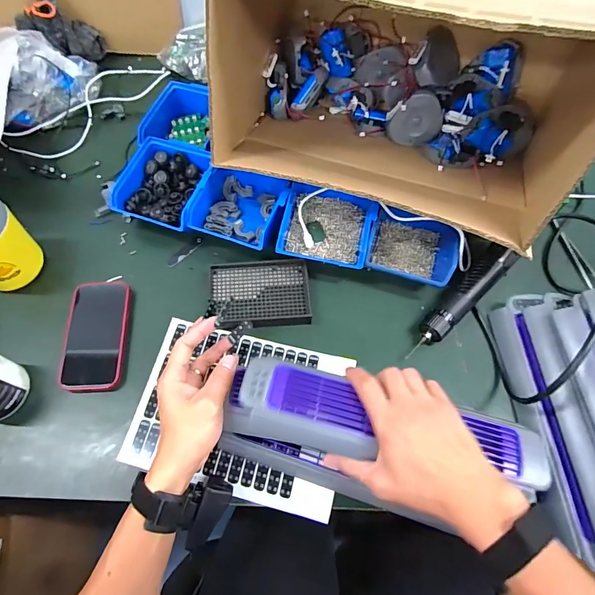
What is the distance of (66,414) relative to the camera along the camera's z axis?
0.461 metres

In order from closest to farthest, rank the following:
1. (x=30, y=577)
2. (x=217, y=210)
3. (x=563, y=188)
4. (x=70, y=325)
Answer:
(x=563, y=188) → (x=70, y=325) → (x=217, y=210) → (x=30, y=577)

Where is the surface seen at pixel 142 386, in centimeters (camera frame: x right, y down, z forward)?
(-19.8, 11.3, 47.8)

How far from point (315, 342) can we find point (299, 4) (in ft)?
1.637

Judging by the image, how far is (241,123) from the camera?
58.0 cm

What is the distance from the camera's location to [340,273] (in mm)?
552

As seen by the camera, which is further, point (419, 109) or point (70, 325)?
point (419, 109)

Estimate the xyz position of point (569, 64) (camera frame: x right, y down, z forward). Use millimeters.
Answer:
(363, -313, 576)

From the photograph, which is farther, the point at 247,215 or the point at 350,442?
the point at 247,215

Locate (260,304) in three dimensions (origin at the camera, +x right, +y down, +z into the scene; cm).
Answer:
(-5.1, 1.0, 52.1)

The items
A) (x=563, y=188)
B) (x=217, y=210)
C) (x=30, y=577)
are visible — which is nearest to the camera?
(x=563, y=188)

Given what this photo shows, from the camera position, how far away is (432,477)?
33.7cm

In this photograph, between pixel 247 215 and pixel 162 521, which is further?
pixel 247 215

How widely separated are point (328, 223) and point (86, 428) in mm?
421

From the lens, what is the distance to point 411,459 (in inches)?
13.58

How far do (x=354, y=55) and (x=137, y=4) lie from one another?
410mm

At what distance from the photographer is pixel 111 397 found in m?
0.468

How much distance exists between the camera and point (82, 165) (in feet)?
2.110

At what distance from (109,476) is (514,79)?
756 millimetres

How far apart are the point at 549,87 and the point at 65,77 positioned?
2.514ft

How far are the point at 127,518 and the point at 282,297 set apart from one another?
308mm

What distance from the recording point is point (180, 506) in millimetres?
362

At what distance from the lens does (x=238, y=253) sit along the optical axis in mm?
573
